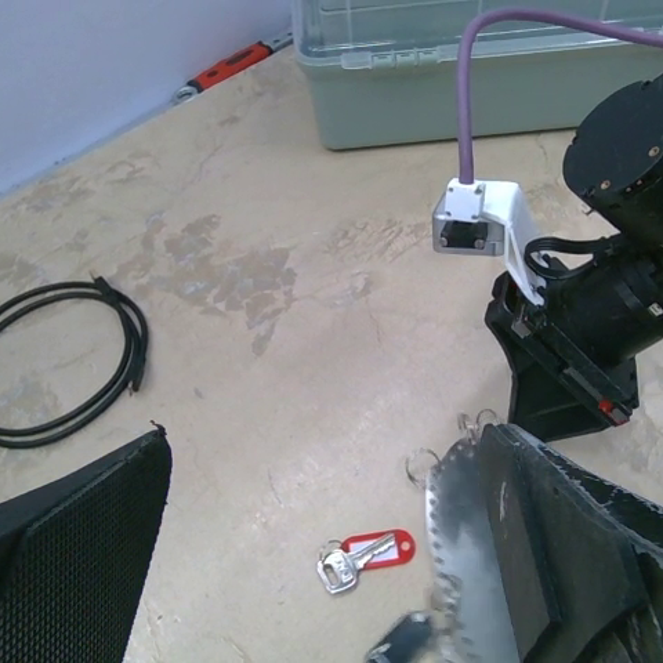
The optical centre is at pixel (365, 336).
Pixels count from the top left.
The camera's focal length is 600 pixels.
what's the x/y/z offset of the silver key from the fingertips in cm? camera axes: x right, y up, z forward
(-1.0, -12.2, 22.7)
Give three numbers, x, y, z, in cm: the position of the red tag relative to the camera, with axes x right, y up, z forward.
(2.1, -13.8, 37.8)
